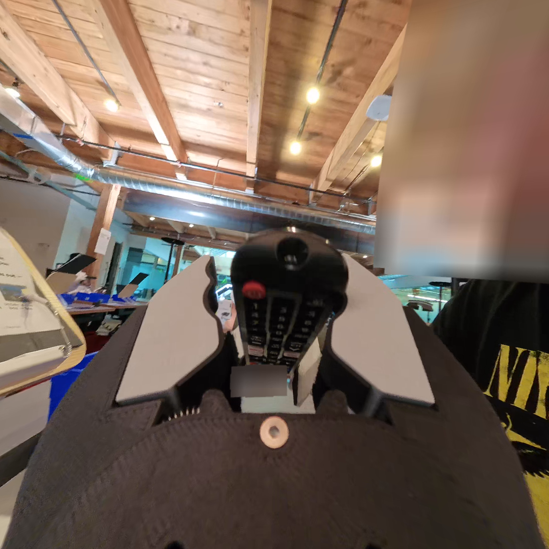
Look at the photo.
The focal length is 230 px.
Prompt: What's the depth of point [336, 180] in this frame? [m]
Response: About 4.04 m

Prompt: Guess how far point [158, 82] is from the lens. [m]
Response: About 2.78 m

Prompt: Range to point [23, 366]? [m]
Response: About 0.20 m

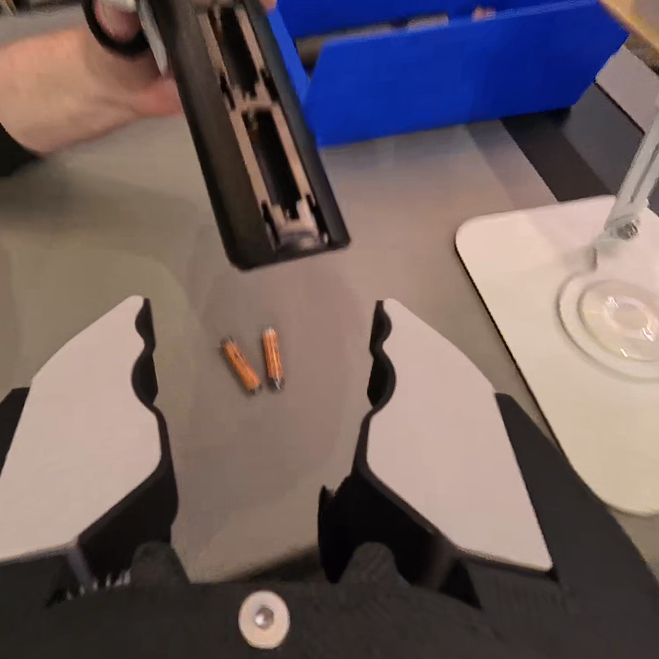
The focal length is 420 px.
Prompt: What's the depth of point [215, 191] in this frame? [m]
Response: About 0.14 m

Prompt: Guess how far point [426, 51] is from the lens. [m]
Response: About 0.35 m

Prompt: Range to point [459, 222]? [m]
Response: About 0.38 m

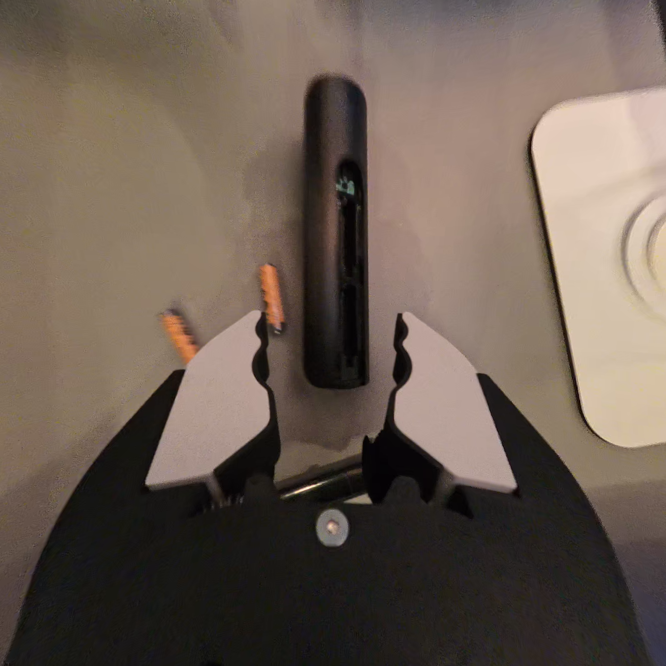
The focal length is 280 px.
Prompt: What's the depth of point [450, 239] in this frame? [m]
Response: About 0.19 m

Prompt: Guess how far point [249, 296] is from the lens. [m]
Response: About 0.18 m

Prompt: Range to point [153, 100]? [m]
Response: About 0.19 m

